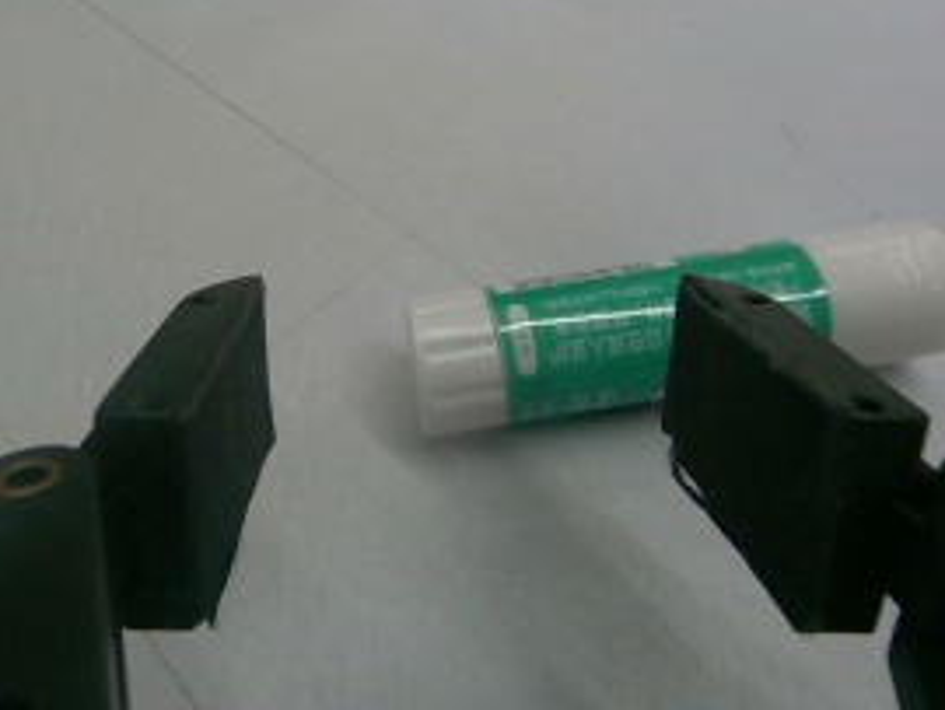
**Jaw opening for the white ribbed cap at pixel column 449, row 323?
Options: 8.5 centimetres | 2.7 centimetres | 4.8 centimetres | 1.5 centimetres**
1.5 centimetres

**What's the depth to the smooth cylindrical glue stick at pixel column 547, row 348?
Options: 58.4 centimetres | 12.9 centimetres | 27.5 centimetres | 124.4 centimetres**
12.9 centimetres

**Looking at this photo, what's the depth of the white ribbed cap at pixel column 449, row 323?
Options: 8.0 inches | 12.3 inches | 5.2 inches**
5.2 inches

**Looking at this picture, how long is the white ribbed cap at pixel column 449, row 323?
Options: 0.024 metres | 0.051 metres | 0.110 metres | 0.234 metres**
0.024 metres

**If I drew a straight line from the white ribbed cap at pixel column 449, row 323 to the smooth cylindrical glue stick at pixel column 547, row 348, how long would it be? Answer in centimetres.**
1.7 centimetres

